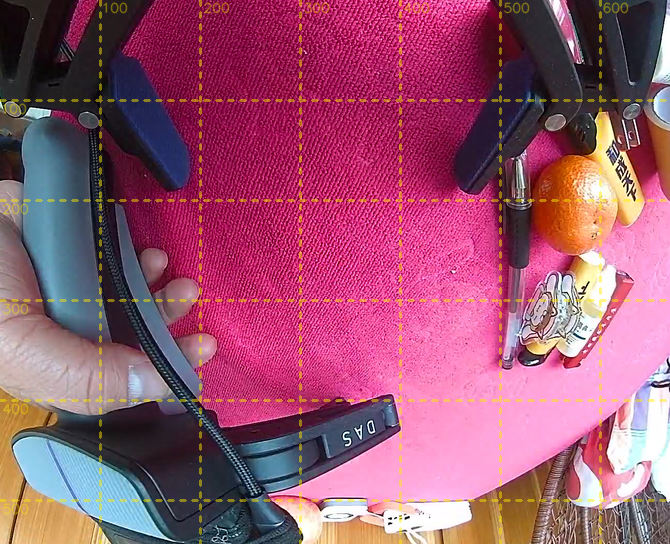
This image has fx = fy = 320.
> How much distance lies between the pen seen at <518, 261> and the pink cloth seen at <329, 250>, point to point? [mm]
86 mm
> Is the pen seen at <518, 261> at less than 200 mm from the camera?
Yes
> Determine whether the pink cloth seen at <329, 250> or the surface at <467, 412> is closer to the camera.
The pink cloth seen at <329, 250>
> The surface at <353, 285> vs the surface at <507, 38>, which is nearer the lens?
The surface at <507, 38>
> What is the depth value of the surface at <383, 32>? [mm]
83 mm
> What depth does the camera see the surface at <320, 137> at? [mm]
105 mm
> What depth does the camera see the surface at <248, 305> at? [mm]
147 mm
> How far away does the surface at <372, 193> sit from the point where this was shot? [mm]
118 mm
